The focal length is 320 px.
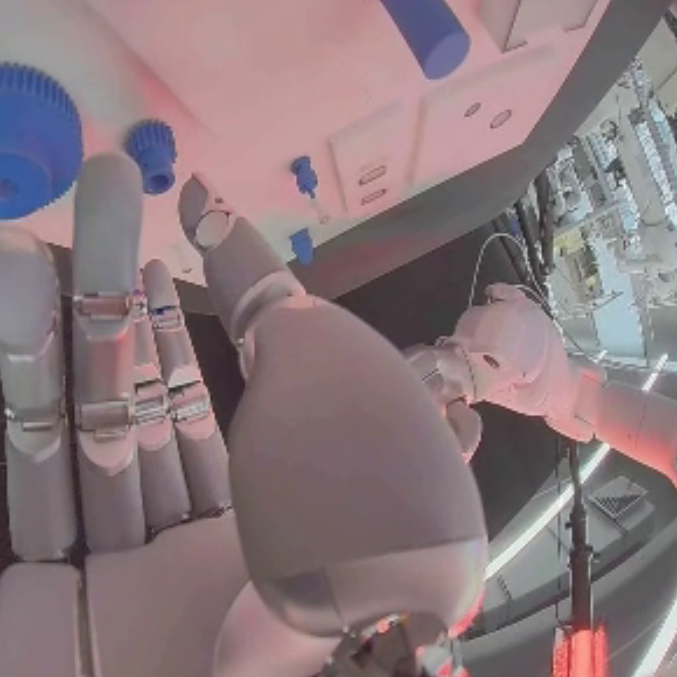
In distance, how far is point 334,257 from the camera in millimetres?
438

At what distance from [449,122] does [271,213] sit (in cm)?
14.6

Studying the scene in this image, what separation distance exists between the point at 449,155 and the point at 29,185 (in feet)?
0.976

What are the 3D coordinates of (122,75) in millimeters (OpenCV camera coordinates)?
(-72, -77, 78)

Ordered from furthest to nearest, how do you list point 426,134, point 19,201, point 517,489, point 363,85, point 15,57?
point 517,489 > point 426,134 > point 363,85 > point 19,201 > point 15,57

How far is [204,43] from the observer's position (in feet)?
0.255

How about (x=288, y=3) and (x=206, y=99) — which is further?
(x=206, y=99)

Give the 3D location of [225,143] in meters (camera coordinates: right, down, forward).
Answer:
(-0.054, -0.080, 0.140)

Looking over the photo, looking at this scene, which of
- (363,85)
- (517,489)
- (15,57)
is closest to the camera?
(15,57)

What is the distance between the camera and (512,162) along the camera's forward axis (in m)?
0.367

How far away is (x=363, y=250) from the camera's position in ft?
1.515

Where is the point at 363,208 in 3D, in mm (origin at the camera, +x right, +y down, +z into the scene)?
(26, -97, 293)

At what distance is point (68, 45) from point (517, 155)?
439 mm

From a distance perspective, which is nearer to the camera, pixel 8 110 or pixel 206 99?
pixel 8 110

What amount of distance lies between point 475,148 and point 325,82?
0.658 feet

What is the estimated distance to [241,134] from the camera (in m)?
0.139

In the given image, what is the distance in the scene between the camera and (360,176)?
22.8cm

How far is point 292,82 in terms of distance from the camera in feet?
0.392

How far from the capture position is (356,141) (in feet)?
0.606

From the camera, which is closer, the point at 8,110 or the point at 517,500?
the point at 8,110

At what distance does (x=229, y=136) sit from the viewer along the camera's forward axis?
0.448 feet

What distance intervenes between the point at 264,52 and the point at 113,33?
0.179ft

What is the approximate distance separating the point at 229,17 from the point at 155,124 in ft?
0.176
